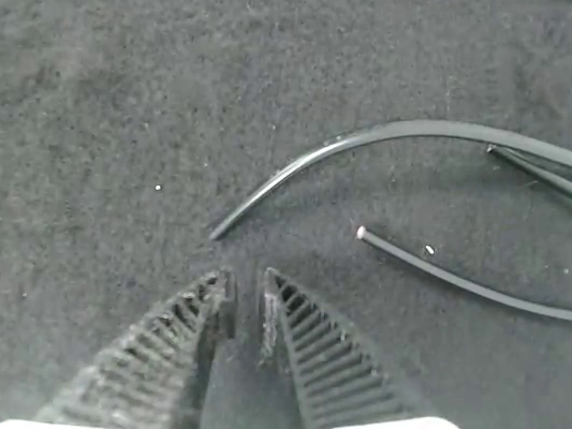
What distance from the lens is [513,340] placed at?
0.156m

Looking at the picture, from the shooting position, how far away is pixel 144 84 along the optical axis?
0.491 feet

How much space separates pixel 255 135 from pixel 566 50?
0.106 metres

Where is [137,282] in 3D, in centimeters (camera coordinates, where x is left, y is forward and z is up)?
(4.5, 14.5, -2.1)

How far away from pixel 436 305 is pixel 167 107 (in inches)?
4.08

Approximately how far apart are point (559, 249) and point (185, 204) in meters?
0.120

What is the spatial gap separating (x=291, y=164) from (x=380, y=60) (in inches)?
1.74

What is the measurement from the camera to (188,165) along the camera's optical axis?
5.86 inches

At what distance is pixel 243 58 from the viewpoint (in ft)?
0.500

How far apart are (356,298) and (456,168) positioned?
5.2 centimetres

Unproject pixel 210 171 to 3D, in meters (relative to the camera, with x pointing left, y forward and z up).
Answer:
(0.023, 0.149, 0.013)

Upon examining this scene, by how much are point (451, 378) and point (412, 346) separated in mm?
15

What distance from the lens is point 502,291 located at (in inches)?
6.16

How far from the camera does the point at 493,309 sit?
0.156 metres

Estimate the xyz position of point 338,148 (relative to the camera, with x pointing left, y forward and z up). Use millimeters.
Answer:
(-16, 152, 21)

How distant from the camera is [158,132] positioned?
0.487 feet

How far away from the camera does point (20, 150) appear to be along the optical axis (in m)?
0.144

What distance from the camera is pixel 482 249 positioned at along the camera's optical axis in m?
0.157
